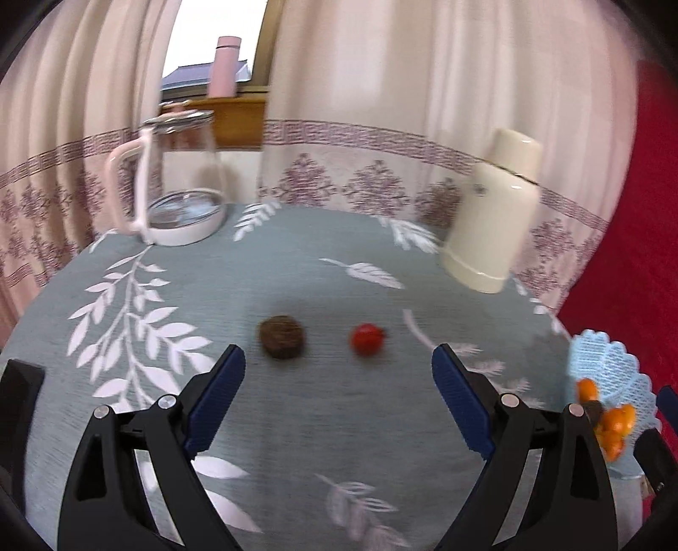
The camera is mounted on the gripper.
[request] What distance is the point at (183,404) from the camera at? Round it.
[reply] 7 centimetres
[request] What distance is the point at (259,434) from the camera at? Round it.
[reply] 15 centimetres
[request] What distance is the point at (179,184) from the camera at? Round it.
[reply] 31 centimetres
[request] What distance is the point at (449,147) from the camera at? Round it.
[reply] 50 centimetres
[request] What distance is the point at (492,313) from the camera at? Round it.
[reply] 31 centimetres
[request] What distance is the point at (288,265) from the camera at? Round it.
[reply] 32 centimetres
